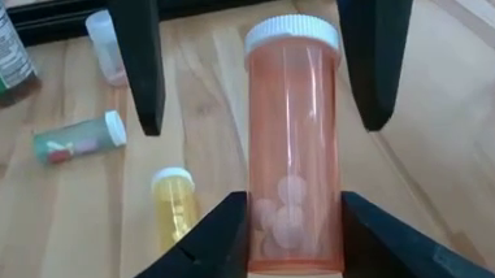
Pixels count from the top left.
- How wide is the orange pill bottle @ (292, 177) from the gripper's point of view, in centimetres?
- 2.1 centimetres
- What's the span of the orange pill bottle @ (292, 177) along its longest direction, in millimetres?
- 61 millimetres
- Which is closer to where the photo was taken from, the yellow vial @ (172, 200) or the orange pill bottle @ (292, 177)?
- the orange pill bottle
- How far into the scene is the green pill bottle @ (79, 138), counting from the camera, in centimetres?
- 31.3 centimetres
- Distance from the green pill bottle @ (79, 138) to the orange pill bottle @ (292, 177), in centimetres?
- 26.3 centimetres
